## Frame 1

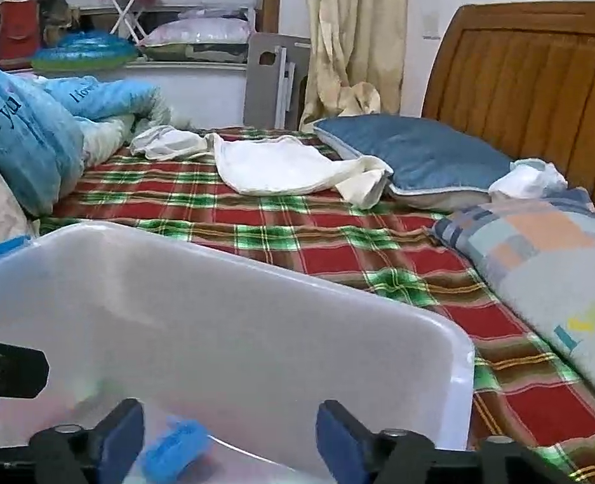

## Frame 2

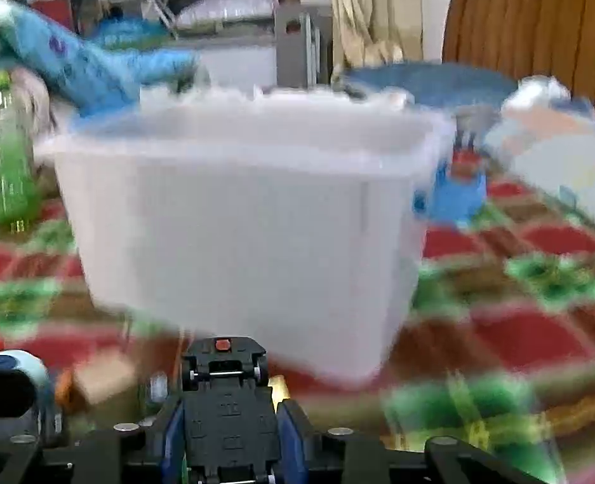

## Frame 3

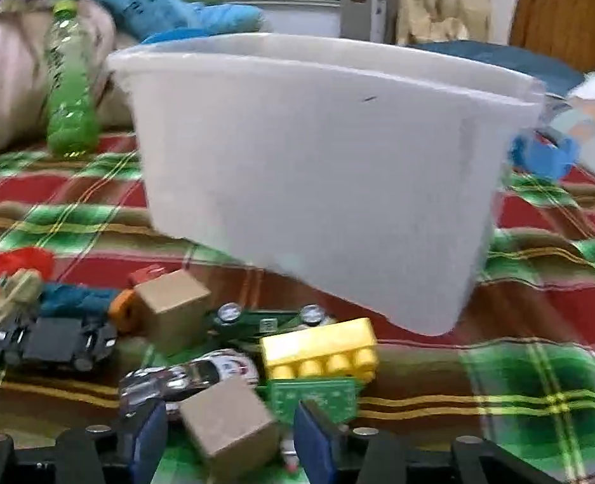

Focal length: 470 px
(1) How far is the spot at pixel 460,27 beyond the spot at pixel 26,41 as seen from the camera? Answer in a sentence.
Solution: The depth of the spot at pixel 460,27 exceeds that of the spot at pixel 26,41 by 116.0 cm.
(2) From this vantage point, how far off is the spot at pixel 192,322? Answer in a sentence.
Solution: The depth at the spot at pixel 192,322 is 22.5 cm.
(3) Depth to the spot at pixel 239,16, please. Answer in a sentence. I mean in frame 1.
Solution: From where the picture was taken, the spot at pixel 239,16 is about 225.8 cm away.
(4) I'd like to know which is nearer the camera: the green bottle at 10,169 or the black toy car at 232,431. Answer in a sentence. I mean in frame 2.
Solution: Depth-wise, of the green bottle at 10,169 and the black toy car at 232,431, the nearer is the black toy car.
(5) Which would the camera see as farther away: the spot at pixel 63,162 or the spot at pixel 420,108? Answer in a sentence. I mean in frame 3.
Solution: Given the spot at pixel 63,162 and the spot at pixel 420,108, the farther one from the lens is the spot at pixel 63,162.
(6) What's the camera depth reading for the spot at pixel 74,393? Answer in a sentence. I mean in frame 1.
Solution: The camera sees the spot at pixel 74,393 at a depth of 31.6 cm.
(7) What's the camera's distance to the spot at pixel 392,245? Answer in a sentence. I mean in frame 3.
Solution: The picture puts the spot at pixel 392,245 at a depth of 24.8 cm.
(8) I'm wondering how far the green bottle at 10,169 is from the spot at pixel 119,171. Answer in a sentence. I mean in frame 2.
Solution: The spot at pixel 119,171 and the green bottle at 10,169 sit about 33.4 cm from each other.
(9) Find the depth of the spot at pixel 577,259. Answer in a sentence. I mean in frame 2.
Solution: The spot at pixel 577,259 appears at a camera distance of 42.3 cm.
